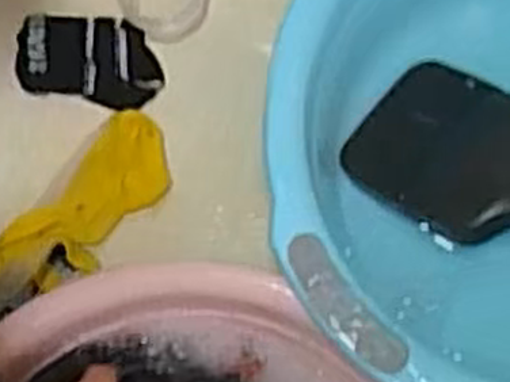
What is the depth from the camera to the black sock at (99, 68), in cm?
67.1
